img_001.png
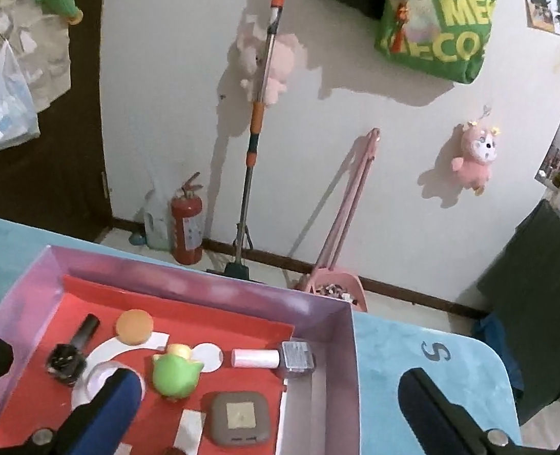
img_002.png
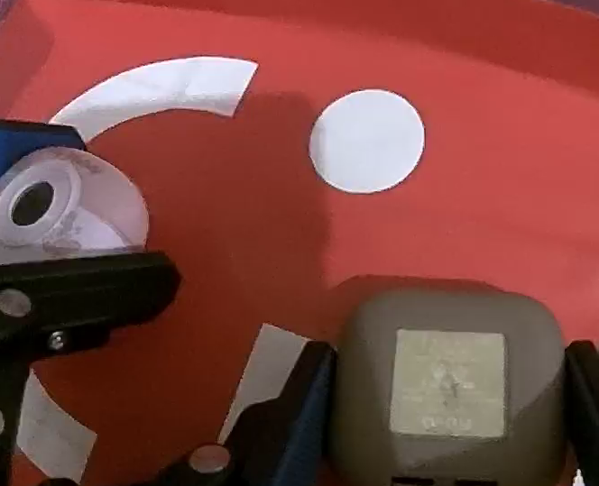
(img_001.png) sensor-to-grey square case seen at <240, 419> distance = 21.1 cm
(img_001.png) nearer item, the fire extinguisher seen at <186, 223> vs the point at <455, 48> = The point at <455, 48>
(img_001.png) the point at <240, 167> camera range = 117.0 cm
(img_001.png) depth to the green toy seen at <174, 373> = 22.3 cm
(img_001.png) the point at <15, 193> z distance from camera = 73.5 cm
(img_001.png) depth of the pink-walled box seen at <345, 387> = 22.5 cm
